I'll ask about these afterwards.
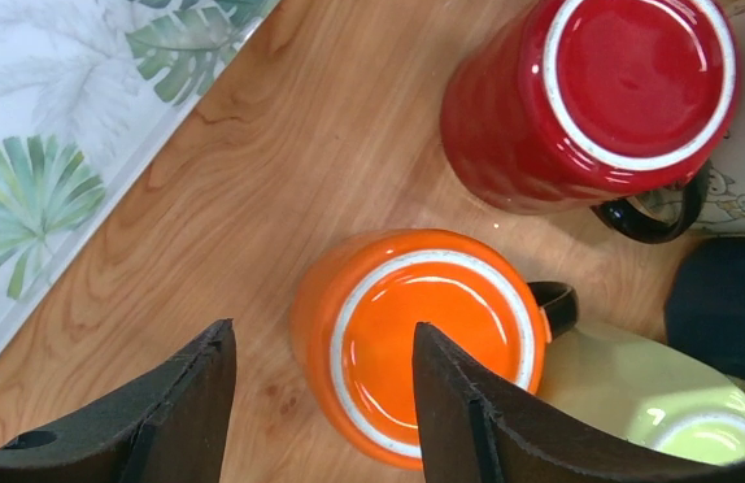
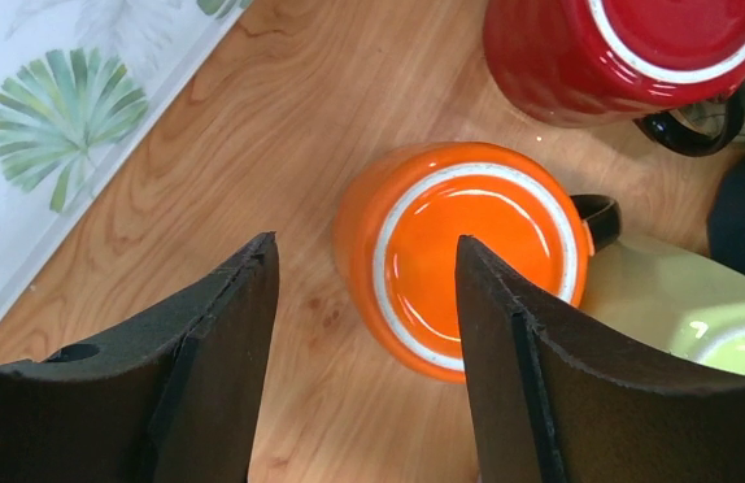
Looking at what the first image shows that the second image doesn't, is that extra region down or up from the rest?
Up.
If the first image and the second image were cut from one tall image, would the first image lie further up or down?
Up.
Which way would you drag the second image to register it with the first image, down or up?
Down.
